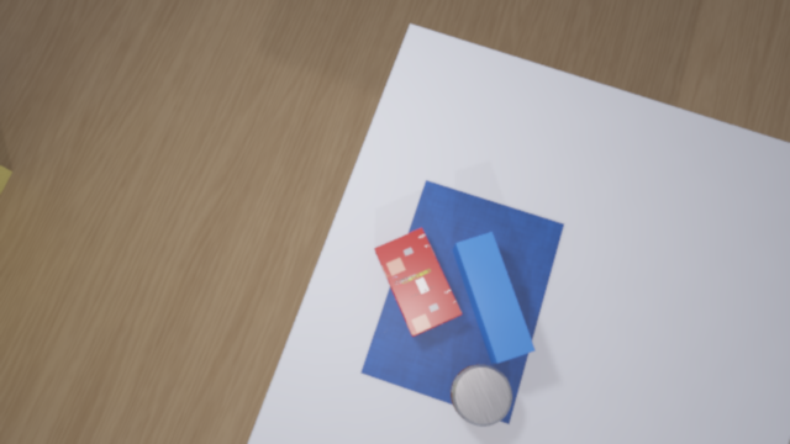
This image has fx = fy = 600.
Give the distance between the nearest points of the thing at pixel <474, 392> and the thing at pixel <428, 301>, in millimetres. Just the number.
72
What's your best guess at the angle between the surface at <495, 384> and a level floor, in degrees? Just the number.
0
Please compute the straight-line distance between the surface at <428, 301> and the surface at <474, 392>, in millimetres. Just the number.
144
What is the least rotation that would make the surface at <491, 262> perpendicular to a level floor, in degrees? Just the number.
90
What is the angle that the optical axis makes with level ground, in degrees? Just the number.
76
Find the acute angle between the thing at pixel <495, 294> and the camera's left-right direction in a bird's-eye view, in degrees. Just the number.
72
